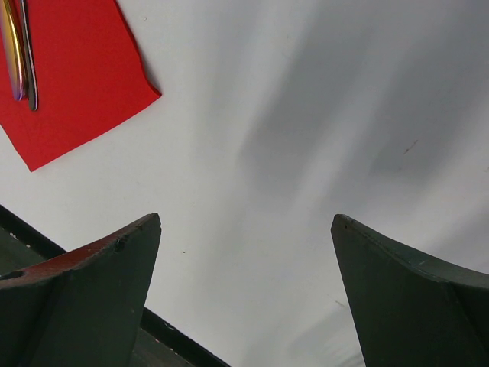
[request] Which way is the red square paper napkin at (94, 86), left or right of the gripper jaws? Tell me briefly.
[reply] Looks like left.
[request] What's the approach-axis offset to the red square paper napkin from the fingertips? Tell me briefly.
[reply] 4.8 inches from the fingertips.
